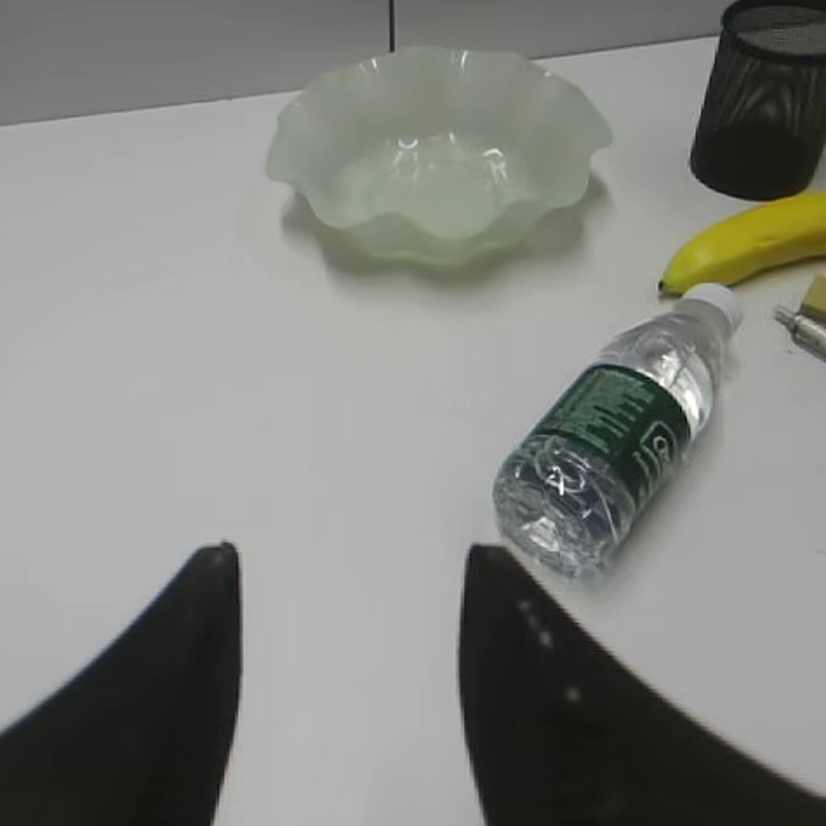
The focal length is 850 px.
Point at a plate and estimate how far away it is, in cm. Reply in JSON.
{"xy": [442, 148], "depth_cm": 62.0}
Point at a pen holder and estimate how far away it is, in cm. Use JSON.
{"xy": [772, 87], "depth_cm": 50.6}
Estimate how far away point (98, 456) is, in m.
0.457
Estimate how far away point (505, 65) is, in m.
0.595
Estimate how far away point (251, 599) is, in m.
0.392
